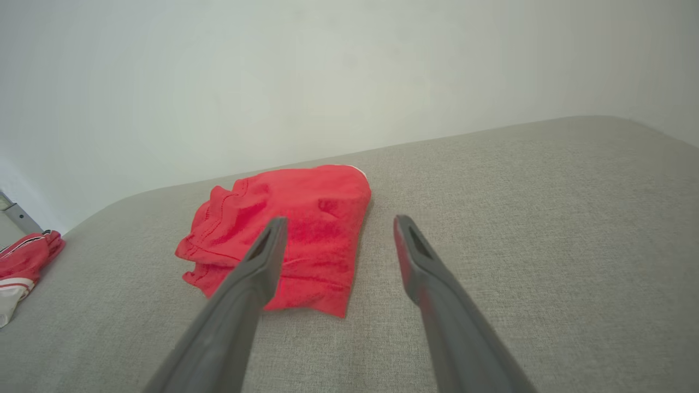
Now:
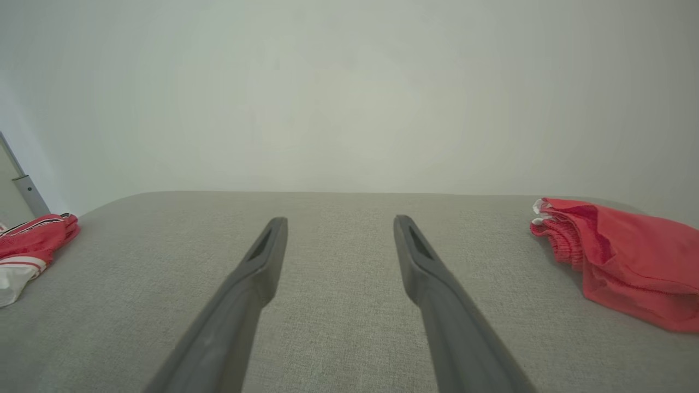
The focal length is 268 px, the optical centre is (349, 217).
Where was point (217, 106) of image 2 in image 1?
[177, 94]
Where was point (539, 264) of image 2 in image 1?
[524, 191]
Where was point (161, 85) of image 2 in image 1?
[117, 83]
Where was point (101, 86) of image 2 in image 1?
[60, 97]
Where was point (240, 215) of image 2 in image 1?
hidden
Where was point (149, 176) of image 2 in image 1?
[131, 181]
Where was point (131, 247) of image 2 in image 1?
[111, 250]
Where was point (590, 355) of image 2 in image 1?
[581, 275]
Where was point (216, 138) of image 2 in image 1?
[185, 128]
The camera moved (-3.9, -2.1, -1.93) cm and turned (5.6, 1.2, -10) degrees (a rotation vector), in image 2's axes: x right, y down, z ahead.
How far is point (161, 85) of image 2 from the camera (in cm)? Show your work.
Match in image 1: (117, 83)
Lens distortion: too large to triangulate
Depth by eye ≈ 68.2 cm
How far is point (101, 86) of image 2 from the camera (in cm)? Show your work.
Match in image 1: (60, 97)
Lens distortion: too large to triangulate
Depth by eye ≈ 72.2 cm
